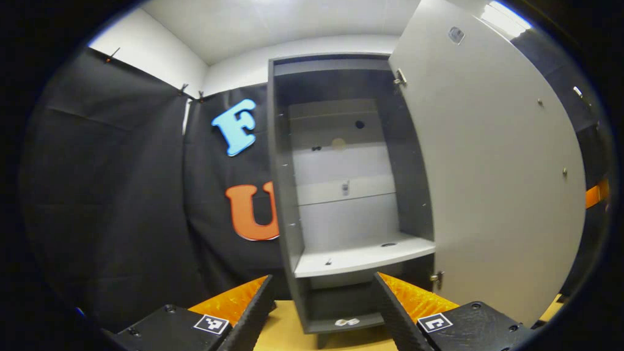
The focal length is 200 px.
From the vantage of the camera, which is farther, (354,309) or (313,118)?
(313,118)

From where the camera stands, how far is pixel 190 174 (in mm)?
852

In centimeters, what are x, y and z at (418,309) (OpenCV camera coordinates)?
(6.0, 8.7, 7.4)

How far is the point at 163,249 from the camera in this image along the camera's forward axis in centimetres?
60.3

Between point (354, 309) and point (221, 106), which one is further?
point (221, 106)

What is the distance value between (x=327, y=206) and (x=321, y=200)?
30 mm

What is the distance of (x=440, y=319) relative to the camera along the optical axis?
0.052 metres

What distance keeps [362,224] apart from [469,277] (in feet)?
1.374

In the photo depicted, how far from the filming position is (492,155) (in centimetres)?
19.8

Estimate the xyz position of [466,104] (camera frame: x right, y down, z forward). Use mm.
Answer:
(257, -147, 235)

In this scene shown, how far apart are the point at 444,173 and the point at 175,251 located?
96.1 cm

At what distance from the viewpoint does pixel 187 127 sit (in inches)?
34.28

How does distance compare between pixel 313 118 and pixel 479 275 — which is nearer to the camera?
pixel 479 275

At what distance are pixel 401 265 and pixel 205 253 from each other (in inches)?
34.01

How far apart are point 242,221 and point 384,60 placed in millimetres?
900

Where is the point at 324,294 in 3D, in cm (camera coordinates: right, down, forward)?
(3.3, 44.2, 53.3)

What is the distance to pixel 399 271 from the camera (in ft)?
1.834

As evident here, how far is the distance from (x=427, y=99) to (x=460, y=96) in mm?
117

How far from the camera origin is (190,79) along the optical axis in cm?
88.7

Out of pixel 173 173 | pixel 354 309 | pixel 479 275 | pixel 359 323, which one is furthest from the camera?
pixel 173 173

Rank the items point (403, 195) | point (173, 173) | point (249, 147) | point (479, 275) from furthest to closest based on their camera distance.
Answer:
point (249, 147)
point (173, 173)
point (403, 195)
point (479, 275)

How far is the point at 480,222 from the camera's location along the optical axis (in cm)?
22.5

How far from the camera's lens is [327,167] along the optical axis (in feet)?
2.199
